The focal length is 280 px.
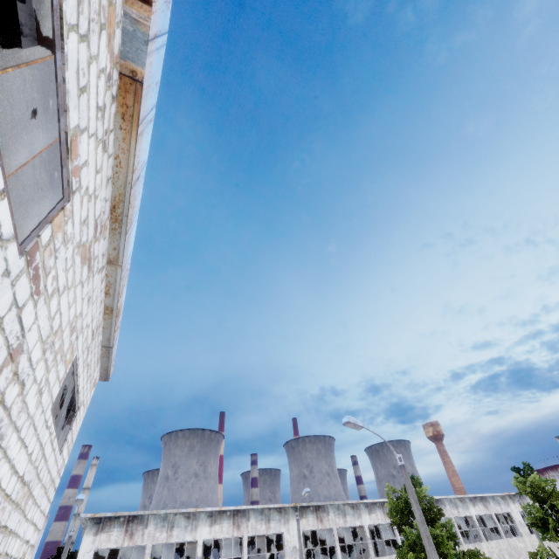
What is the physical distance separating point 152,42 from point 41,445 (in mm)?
6471

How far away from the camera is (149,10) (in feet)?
10.8

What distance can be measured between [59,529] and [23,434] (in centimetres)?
11560

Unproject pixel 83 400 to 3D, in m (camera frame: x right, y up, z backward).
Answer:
(-5.22, -3.22, -7.44)

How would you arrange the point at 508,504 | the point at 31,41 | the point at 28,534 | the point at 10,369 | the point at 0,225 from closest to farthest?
the point at 0,225 → the point at 31,41 → the point at 10,369 → the point at 28,534 → the point at 508,504

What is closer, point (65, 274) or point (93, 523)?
point (65, 274)

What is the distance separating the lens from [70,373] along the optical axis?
18.9 ft

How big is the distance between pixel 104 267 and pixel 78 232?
2240 millimetres

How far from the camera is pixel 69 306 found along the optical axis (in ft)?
13.9

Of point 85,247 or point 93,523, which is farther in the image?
point 93,523

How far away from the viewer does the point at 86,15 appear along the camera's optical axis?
252 centimetres

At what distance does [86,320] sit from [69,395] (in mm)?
2321

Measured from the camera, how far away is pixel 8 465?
3.53 meters

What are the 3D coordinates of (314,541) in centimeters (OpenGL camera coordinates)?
(511, -3791, -4038)

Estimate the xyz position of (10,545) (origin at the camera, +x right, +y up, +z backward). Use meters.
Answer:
(-4.35, -4.30, -4.52)

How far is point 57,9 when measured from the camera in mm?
2141

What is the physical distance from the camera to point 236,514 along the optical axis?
26.2 metres

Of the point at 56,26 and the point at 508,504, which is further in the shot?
the point at 508,504

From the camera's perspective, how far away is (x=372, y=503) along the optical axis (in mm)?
32344

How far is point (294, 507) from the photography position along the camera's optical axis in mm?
28734

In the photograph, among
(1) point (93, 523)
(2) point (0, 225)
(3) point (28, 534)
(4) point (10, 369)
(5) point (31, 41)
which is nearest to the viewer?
(2) point (0, 225)

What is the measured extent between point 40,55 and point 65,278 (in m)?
2.50

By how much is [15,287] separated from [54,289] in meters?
1.00
